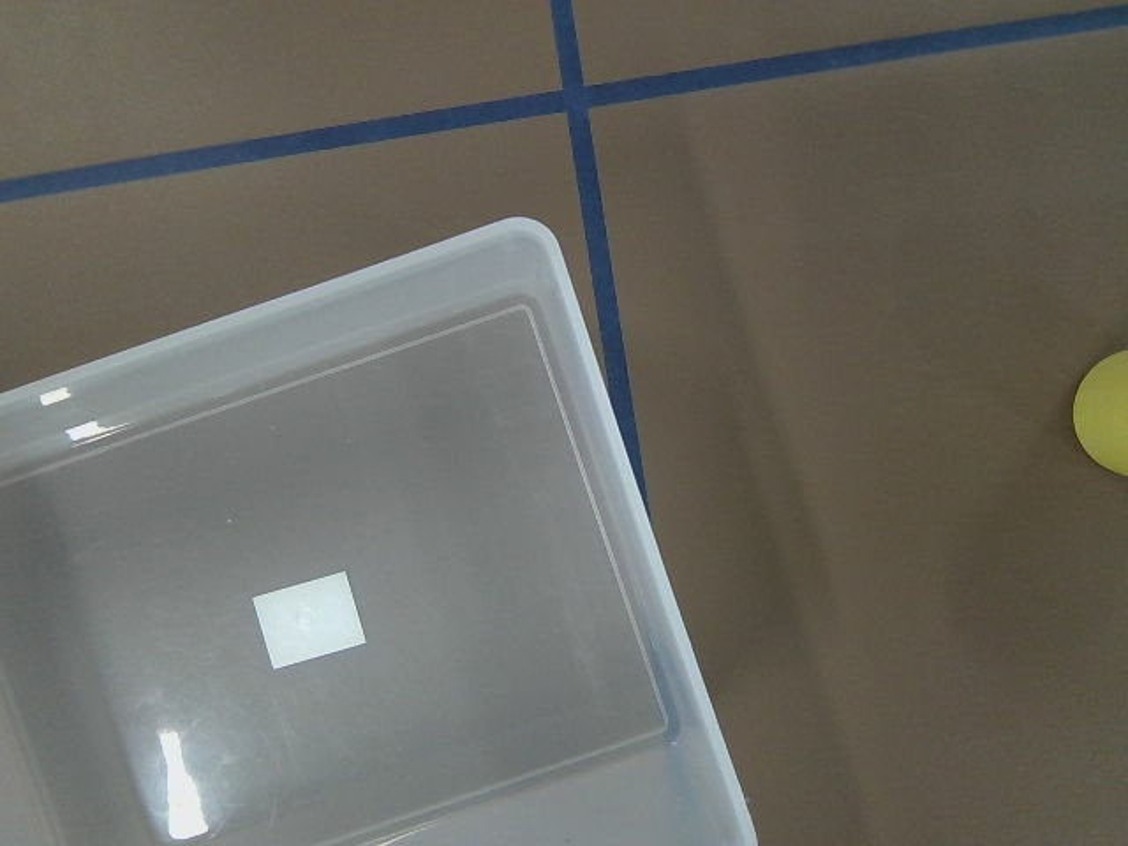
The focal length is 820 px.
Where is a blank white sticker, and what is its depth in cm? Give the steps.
Location: (307, 624)
Edges: (261, 634), (356, 607)
Apparent span = √((356 − 261)² + (634 − 607)²) = 99 px
True span ≈ 4.5 cm
Distance = focal length × true span ÷ apparent span = 820 × 4.5 ÷ 99 = 37.3 cm
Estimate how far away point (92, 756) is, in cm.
37.8
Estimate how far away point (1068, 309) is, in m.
0.382
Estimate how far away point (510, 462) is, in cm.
37.8
